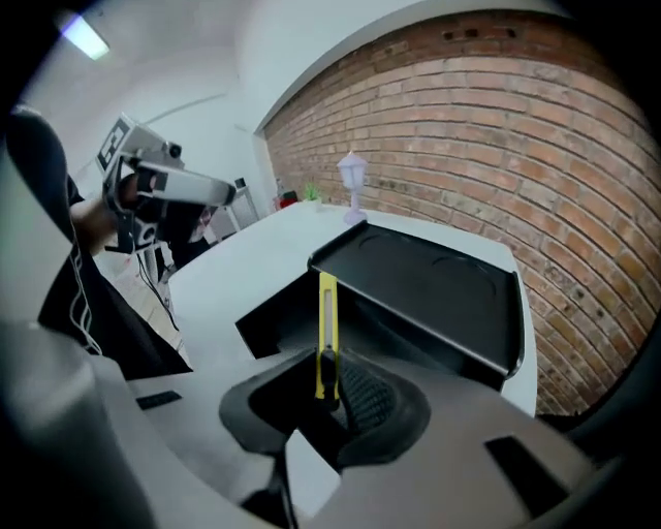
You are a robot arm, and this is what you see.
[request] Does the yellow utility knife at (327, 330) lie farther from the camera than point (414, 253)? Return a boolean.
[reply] False
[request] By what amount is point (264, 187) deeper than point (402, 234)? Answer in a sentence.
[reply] That's about 165.9 cm.
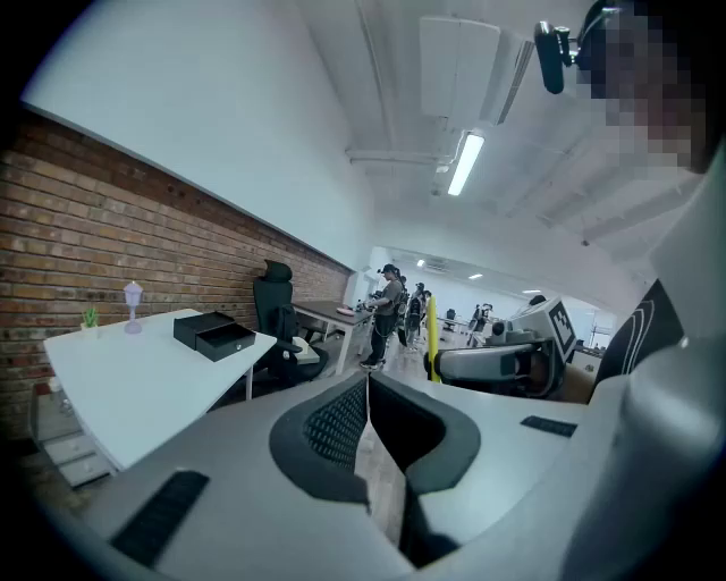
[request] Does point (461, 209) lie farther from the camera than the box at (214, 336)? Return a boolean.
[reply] True
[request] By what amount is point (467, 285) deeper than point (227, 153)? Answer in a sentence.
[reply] That's about 381.5 cm.
